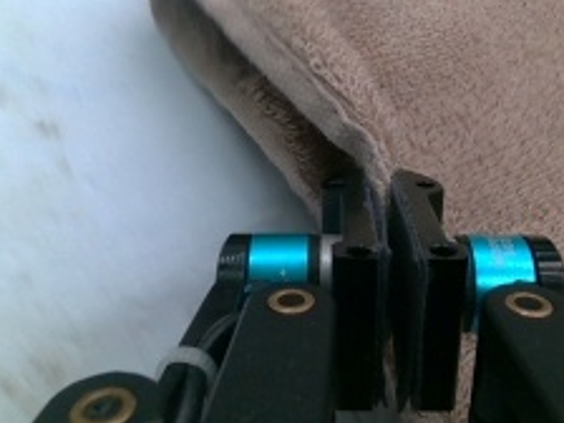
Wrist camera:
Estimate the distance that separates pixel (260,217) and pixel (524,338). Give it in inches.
They're about 2.6 inches apart.
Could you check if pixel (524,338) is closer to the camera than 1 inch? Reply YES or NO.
NO
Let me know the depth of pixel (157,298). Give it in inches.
I'd say 4.4 inches.
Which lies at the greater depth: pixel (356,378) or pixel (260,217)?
Pixel (260,217) sits farther back.
